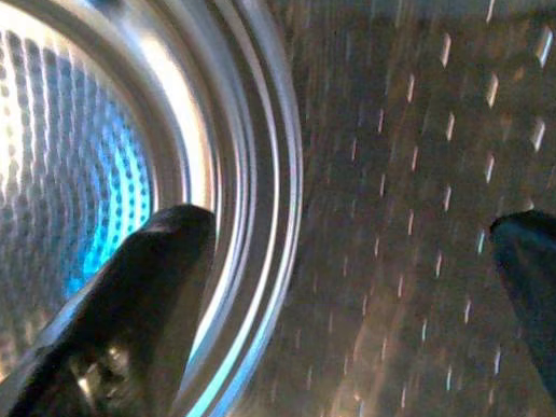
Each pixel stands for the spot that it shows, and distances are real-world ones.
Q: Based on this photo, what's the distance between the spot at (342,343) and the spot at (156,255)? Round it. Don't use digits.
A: Thirty-six centimetres.
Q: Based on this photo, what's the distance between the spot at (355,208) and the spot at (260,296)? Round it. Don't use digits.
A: Fourteen centimetres.
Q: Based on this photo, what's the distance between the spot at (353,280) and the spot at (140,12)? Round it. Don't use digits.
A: Twenty-nine centimetres.
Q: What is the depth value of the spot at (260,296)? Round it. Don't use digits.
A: Forty-five centimetres.
